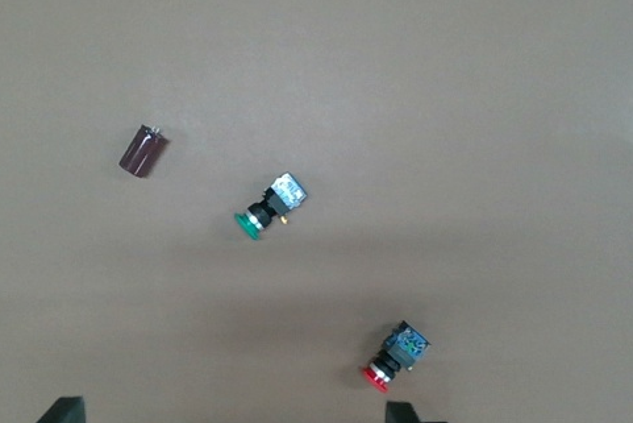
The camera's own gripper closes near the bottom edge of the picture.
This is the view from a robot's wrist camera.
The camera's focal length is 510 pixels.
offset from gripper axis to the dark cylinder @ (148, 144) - 119 mm left and 102 mm up
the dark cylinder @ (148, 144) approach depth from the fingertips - 396 mm
